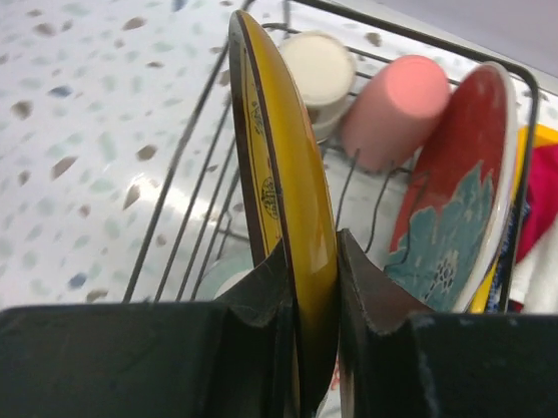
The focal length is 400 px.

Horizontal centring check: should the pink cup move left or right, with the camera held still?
left
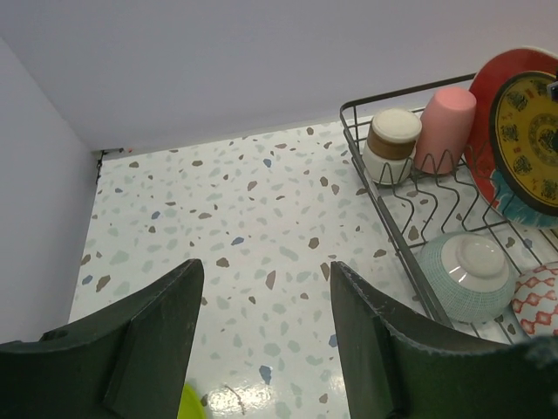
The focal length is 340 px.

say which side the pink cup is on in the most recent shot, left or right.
right
